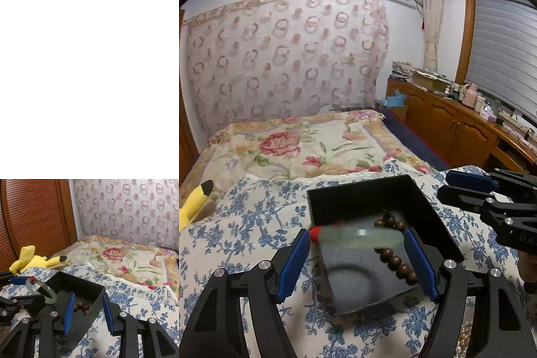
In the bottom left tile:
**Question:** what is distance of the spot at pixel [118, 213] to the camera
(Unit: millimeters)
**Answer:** ~1598 millimeters.

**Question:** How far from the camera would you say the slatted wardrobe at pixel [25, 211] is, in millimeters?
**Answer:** ~665 millimeters.

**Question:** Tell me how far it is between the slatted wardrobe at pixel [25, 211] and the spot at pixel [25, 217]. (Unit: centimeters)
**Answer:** ~6.1 centimeters.

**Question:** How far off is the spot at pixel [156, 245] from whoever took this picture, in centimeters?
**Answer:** ~157.0 centimeters.

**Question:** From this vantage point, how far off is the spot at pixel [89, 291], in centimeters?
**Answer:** ~20.4 centimeters.

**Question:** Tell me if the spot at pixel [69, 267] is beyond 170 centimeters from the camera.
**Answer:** No.

